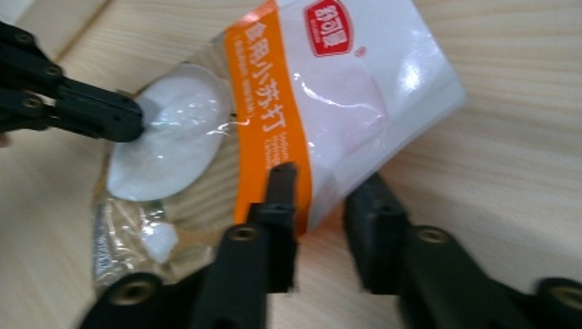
- Is the spot at (41, 81) nearer than 30 cm to the camera or not?
- yep
- Which is closer to the camera if you compare the spot at (268, 125) and the spot at (332, 291)? Reply in plain English.
- Pretty sure it's the spot at (332, 291).
- Let me know whether the spot at (430, 59) is farther from the camera than 20 cm.
- nope
- What's the range from the camera to the spot at (449, 136)? Reply in plain English.
- It's about 12.6 cm away.
- So how far away from us is the spot at (474, 56) in this picture? Reply in plain English.
- Close to 13.4 cm.
- does the spot at (153, 62) sit further than 50 cm away from the lens
- nope
- Straight-line distance, the spot at (332, 291) to the spot at (449, 136)? Reply in plain English.
- That's roughly 8.0 cm.
